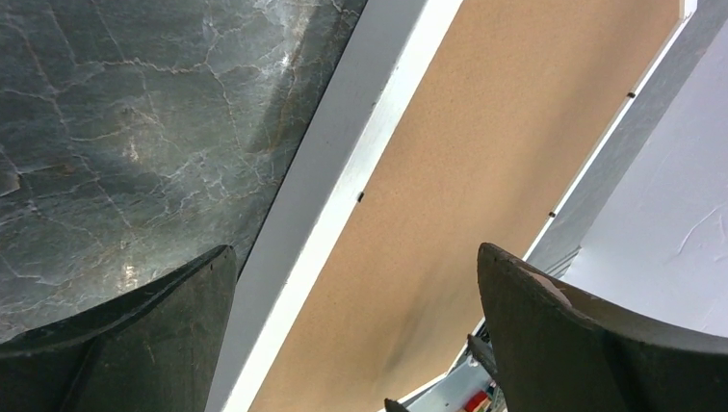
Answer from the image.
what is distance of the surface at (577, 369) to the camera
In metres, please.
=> Around 0.08 m
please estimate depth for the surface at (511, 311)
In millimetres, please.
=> Around 113 mm
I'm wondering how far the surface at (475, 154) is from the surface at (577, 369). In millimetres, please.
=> Around 165 mm
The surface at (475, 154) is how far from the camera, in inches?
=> Around 9 in
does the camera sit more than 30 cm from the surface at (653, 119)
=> Yes
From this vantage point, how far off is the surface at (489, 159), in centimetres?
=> Around 25 cm
